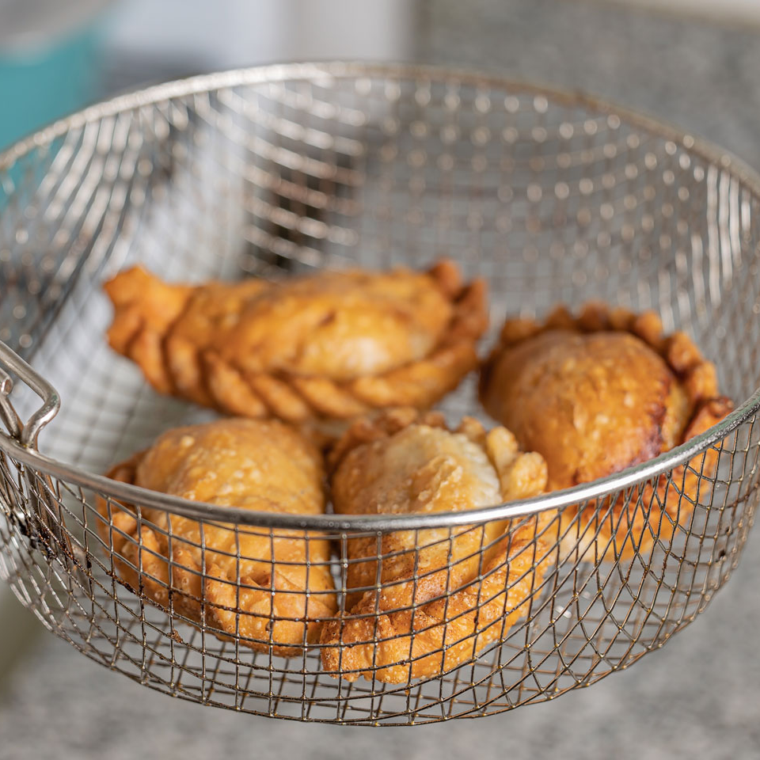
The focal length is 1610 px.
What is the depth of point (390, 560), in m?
0.336
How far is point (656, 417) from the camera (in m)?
0.366
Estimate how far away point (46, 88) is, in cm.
59.0
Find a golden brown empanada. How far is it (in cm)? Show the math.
Location: (303, 338)
Edges: (109, 341), (477, 338)
Size in pixels = sqrt((477 - 109)^2 + (341 - 338)^2) = 368 px
Real size ≈ 9.4 cm
Depth = focal length * real size / size in pixels = 1610 * 9.4 / 368 = 41.1 cm
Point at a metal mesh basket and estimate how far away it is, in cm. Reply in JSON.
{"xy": [360, 210], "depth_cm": 48.4}
